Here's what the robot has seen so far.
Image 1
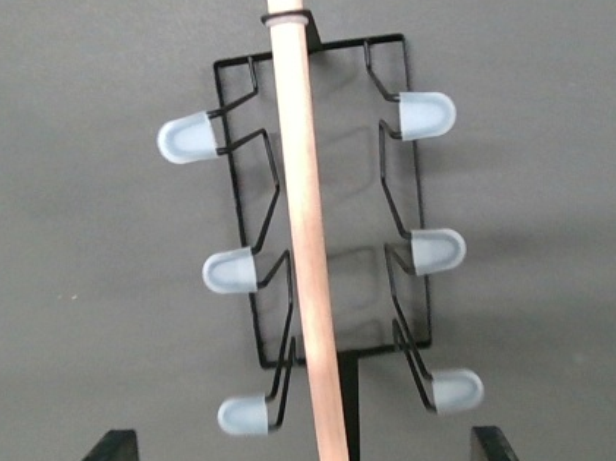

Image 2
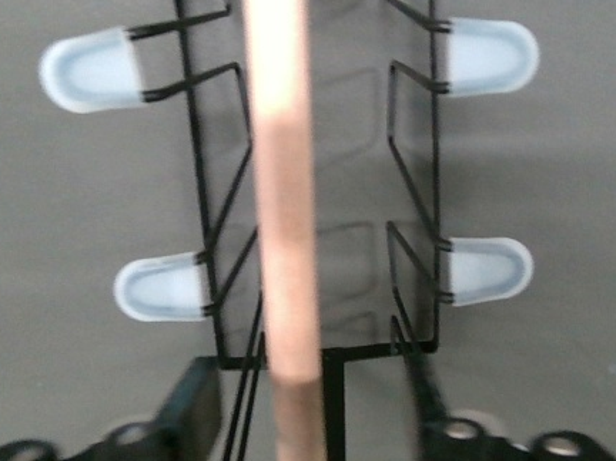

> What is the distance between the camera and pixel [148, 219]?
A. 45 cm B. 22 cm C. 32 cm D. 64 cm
C.
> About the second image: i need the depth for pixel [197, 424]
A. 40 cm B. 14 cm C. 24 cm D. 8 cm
B.
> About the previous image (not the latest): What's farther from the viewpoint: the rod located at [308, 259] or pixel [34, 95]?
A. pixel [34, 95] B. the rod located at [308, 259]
A.
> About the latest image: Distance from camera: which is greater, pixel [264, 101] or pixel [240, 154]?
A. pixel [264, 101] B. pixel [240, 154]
B.
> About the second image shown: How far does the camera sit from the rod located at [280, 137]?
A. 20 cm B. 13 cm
B.
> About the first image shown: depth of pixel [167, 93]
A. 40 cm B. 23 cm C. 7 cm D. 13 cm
A.
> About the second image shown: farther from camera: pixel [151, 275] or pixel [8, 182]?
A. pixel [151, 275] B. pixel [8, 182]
B.
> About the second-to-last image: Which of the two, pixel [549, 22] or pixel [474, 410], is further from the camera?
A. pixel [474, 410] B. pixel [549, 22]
A.
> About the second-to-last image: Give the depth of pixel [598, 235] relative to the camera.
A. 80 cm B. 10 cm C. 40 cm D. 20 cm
C.
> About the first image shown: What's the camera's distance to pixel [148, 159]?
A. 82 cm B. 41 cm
B.
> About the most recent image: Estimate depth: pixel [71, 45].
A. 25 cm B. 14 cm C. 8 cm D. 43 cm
B.
